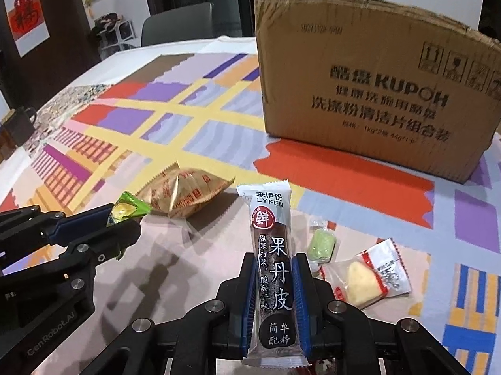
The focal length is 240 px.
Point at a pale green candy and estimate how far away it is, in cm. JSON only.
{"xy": [323, 245], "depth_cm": 17.9}
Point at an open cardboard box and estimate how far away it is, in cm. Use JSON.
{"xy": [374, 89], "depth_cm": 17.9}
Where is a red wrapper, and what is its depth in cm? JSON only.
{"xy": [313, 373], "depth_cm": 11.7}
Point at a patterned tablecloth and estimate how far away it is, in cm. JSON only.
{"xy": [192, 129], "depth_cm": 30.0}
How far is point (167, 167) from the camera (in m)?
0.24
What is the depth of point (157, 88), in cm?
40.8
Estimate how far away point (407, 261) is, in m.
0.17
